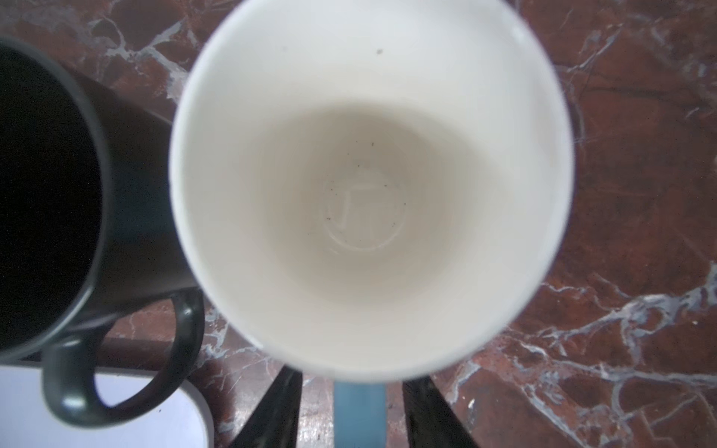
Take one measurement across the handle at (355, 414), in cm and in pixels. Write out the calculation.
True size ~ 1.4 cm
Edges: (333, 414), (386, 414)
Apparent size = 386 - 333 = 53 px
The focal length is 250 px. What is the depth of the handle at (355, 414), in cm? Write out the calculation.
Depth = focal length * true size / apparent size = 250 * 1.4 / 53 = 6.6 cm
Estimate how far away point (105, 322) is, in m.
0.081
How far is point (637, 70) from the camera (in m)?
0.147
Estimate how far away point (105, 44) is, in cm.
16.6
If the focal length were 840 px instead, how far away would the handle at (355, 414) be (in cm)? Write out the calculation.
Depth = focal length * true size / apparent size = 840 * 1.4 / 53 = 22.2 cm
